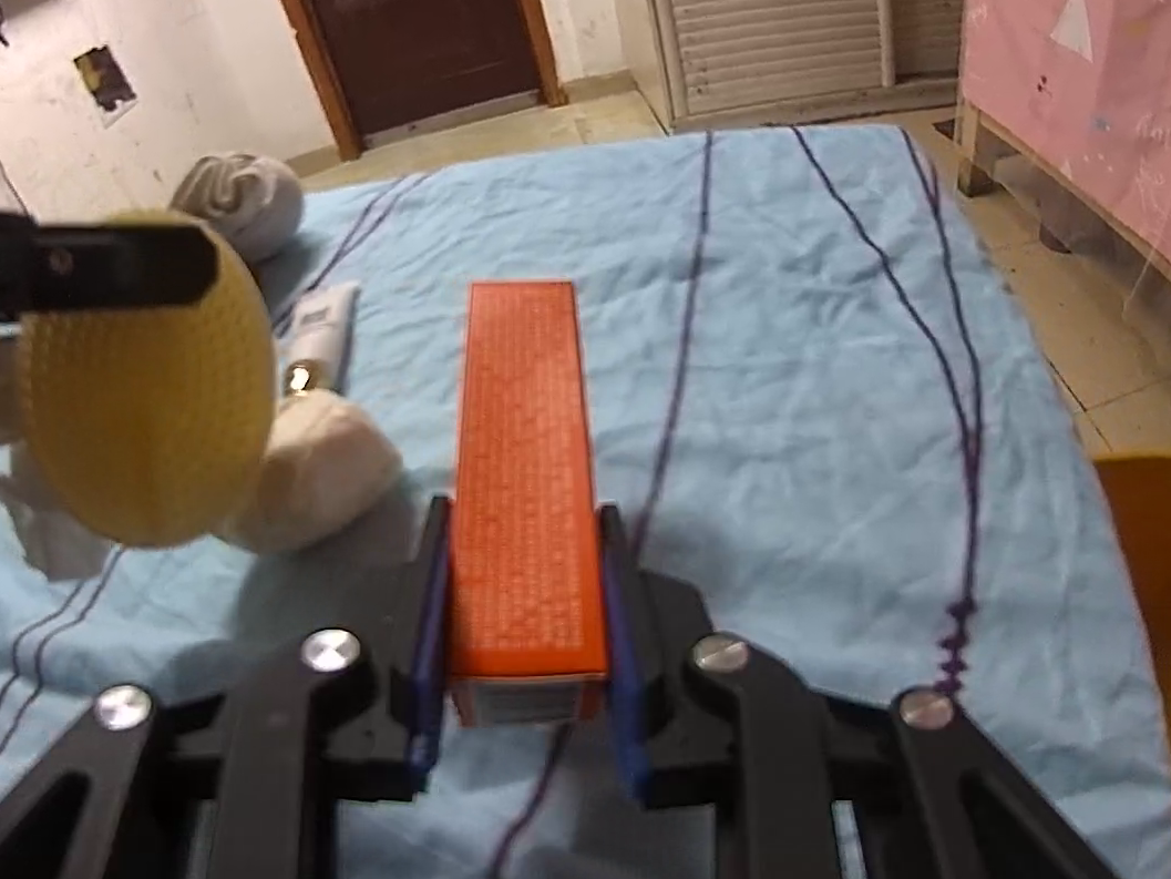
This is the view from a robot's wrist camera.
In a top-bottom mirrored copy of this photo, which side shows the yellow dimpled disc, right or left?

left

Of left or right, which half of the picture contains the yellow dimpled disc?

left

